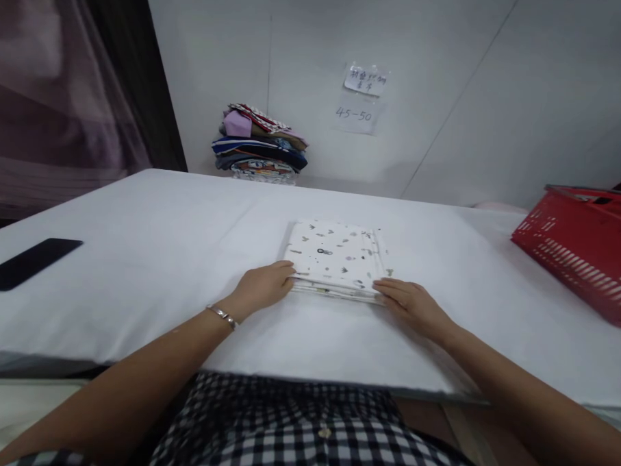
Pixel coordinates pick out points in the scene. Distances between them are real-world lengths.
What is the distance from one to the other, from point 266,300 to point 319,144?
1.30 metres

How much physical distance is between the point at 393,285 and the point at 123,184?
37.78 inches

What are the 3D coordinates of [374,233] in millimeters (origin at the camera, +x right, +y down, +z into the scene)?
(175, 1, 586)

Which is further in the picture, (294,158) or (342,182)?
(342,182)

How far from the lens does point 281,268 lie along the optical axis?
382 millimetres

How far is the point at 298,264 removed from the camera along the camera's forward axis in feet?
1.49

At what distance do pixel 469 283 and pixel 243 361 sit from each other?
53.1 centimetres

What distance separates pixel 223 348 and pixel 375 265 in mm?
350

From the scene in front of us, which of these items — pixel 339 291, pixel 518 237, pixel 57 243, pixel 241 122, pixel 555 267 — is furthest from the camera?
pixel 241 122

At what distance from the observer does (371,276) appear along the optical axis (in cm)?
45.7

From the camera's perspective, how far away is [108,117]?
3.661 feet

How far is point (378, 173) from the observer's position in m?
1.48

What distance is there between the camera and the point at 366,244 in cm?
54.5

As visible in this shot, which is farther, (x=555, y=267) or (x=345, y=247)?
(x=555, y=267)

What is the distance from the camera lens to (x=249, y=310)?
31.1 centimetres

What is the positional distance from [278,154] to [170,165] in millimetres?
1073

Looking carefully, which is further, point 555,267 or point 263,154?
point 263,154

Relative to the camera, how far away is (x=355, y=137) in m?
1.28

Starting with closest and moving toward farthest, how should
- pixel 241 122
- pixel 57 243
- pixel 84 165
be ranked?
pixel 57 243, pixel 241 122, pixel 84 165

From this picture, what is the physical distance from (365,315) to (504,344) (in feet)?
0.86

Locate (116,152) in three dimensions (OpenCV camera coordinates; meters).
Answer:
(-1.151, -0.631, 1.220)

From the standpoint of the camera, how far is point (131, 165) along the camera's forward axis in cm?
134.8

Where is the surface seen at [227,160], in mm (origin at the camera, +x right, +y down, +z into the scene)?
(-410, -479, 1036)
